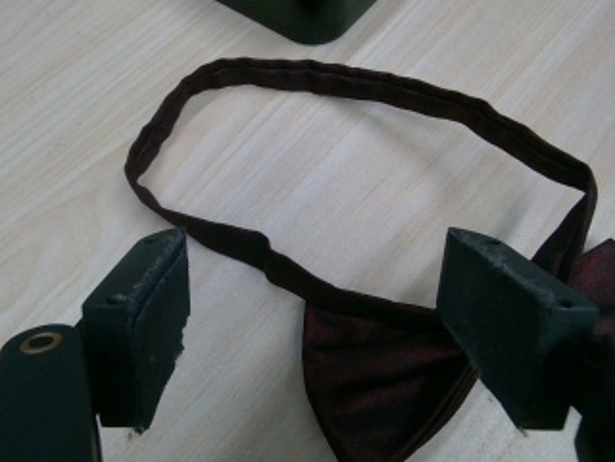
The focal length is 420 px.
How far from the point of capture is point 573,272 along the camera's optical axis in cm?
14.5

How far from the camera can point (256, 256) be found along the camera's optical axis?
15.4 centimetres

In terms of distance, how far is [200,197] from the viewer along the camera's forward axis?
0.547 ft

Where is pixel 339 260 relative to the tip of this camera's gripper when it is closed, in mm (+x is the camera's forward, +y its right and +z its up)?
(42, 10, -3)

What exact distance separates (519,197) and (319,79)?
0.095 metres

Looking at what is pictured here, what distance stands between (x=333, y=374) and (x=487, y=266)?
70 mm

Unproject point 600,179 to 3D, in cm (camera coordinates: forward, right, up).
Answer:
(16.9, 11.3, 2.0)

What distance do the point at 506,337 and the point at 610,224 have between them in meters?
0.113

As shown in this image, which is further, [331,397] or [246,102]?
[246,102]

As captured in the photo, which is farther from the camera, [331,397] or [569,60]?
[569,60]

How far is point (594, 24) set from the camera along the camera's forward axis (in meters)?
0.202

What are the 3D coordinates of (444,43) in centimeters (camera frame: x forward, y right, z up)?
(19.9, 6.4, 8.8)

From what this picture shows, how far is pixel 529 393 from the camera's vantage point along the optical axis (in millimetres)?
74

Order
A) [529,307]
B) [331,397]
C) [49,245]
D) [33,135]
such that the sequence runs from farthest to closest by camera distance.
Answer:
[33,135] → [49,245] → [331,397] → [529,307]

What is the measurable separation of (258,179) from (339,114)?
0.153 feet

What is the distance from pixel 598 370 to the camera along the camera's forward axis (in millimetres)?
68

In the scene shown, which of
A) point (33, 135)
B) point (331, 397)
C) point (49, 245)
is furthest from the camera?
point (33, 135)

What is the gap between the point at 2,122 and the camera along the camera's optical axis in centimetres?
18.3

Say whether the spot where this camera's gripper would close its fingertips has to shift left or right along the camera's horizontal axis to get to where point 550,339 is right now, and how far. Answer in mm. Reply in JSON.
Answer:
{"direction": "right", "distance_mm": 38}

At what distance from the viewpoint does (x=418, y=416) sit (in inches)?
5.07

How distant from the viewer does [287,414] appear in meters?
0.135

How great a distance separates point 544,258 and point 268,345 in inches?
3.70

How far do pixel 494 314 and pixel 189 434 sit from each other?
0.102 meters

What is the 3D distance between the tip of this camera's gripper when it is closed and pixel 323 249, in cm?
4.4

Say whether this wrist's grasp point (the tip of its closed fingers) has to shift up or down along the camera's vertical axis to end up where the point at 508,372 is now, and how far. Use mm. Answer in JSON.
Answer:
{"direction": "down", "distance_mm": 19}

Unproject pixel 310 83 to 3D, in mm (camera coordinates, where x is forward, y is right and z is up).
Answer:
(186, 1, 65)
